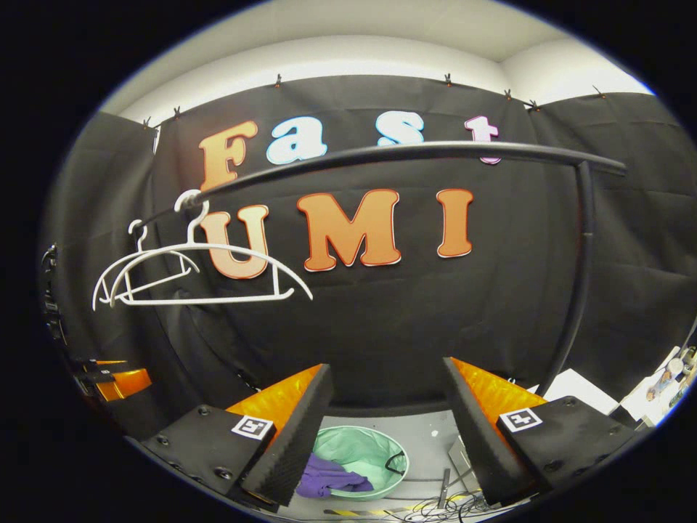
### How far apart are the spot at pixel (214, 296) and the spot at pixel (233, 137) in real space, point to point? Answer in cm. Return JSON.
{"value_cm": 82.9}

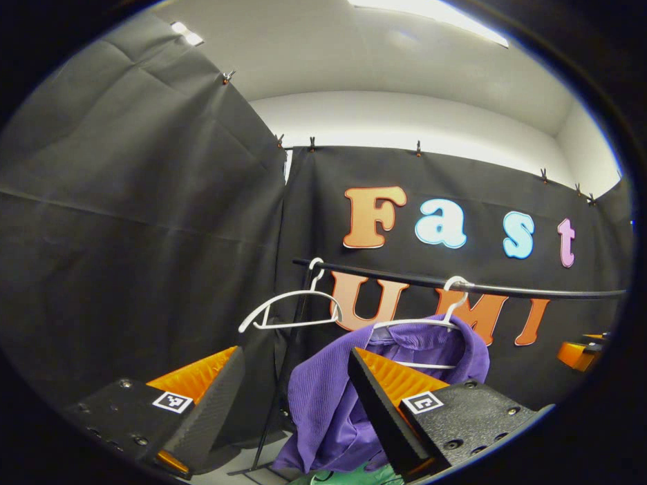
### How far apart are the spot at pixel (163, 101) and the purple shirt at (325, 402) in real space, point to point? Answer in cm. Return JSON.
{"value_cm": 86.7}

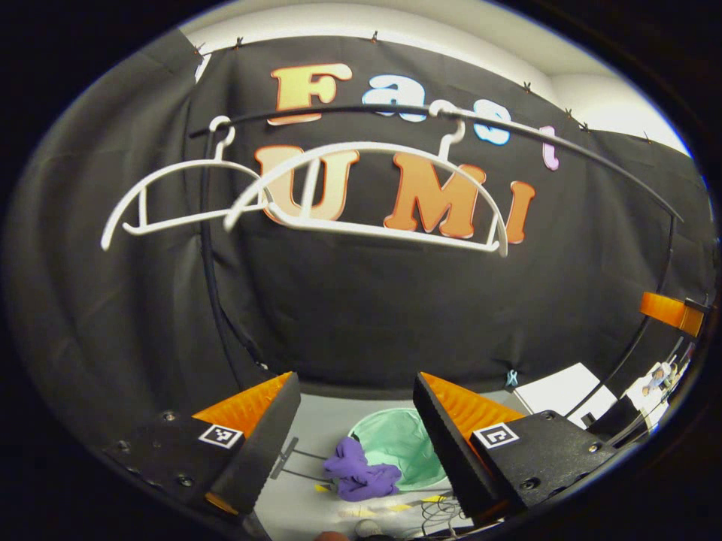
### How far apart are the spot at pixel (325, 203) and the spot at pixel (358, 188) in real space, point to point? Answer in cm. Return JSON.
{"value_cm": 10.8}

